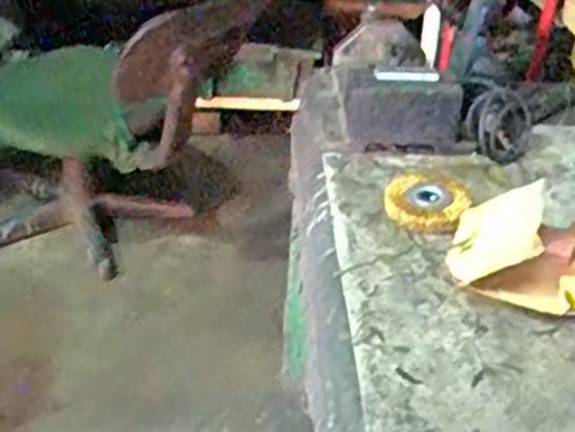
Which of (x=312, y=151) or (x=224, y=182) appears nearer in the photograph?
(x=312, y=151)

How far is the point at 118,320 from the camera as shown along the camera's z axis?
1.75 m

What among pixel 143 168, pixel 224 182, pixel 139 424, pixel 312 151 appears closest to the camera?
pixel 312 151

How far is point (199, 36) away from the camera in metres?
1.62

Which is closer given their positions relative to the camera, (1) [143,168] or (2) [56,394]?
(2) [56,394]

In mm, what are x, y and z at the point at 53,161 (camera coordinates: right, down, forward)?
(-551, -128, 1920)

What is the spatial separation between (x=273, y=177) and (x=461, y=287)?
4.006 feet

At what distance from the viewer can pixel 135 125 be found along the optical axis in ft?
5.92

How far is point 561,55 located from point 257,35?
858mm

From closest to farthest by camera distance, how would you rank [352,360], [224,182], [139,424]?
[352,360] < [139,424] < [224,182]

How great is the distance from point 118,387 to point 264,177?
0.69 meters

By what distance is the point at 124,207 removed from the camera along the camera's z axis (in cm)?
197.0

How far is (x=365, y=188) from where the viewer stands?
1026mm

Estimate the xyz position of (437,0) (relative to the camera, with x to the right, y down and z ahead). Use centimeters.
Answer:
(38.3, -54.8, 207.2)

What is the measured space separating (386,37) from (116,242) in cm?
92.0

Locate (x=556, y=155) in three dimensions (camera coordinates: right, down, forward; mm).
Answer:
(362, -83, 1107)

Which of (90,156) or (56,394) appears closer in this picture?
(56,394)

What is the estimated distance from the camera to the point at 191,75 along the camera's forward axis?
1.67m

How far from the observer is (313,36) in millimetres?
2139

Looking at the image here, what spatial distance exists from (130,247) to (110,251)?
0.176 feet

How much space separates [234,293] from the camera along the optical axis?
6.254 feet

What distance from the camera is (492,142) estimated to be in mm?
1108

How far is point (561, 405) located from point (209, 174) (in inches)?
55.09
